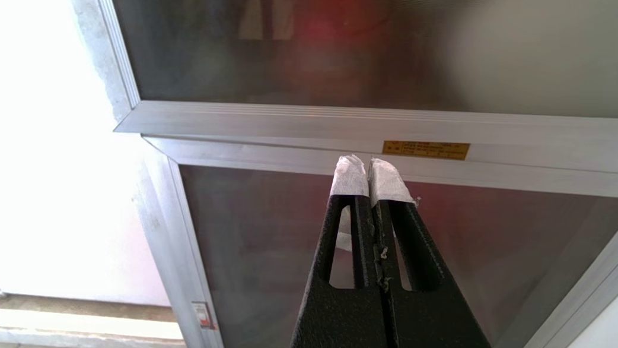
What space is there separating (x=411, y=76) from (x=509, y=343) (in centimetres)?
52.7

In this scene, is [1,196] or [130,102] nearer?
[130,102]

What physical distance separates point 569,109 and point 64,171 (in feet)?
2.791

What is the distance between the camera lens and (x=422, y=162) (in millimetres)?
403

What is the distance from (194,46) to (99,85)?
0.108 m

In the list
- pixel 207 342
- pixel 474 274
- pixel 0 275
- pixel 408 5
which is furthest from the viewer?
pixel 0 275

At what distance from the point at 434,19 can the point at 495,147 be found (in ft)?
0.467

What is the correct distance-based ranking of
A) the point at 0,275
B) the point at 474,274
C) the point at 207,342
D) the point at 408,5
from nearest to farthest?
the point at 408,5
the point at 474,274
the point at 207,342
the point at 0,275

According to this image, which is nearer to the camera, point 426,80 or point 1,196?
point 426,80

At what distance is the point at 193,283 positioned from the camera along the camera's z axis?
1.969ft

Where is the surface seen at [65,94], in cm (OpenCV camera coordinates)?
(-40.6, -13.2, 67.1)

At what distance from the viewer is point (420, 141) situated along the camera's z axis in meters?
0.387

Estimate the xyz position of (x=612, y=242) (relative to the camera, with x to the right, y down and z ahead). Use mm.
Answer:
(378, 85, 446)

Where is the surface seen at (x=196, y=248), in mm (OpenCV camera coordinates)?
(-157, 105, 548)

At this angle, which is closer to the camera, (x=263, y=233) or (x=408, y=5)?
(x=408, y=5)

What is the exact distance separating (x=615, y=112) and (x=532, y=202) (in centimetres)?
12.1

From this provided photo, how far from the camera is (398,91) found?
37.9 centimetres

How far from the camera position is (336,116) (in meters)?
0.384

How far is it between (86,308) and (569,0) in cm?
126.3

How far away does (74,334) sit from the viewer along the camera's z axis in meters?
1.117

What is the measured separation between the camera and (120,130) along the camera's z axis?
0.429 m

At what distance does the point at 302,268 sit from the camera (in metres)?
0.551

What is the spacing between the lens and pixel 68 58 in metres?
0.629
